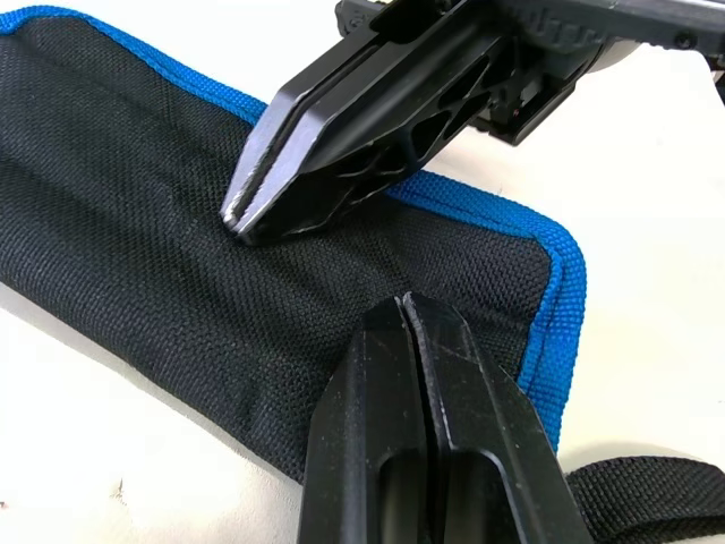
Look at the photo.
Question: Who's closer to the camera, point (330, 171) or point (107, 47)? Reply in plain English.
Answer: Weighing point (330, 171) against point (107, 47) for camera distance, the nearer is point (330, 171).

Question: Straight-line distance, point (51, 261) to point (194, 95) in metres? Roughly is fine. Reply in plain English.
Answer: The real-world distance between point (51, 261) and point (194, 95) is approximately 0.06 m.

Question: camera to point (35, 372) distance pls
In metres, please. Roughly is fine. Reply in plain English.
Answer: Point (35, 372) lies at roughly 0.09 m from the camera.

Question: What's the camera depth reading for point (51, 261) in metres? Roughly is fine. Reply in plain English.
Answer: Point (51, 261) has a depth from the camera of 0.09 m.

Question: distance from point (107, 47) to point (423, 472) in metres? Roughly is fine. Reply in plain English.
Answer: Point (107, 47) and point (423, 472) sit about 0.13 m from each other.

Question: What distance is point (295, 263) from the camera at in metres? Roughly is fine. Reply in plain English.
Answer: In this image, the depth of point (295, 263) is roughly 0.10 m.

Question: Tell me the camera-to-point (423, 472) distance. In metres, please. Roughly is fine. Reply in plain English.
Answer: In camera coordinates, point (423, 472) has a depth of 0.06 m.

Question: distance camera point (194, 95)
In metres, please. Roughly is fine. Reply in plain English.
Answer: In this image, the depth of point (194, 95) is roughly 0.12 m.

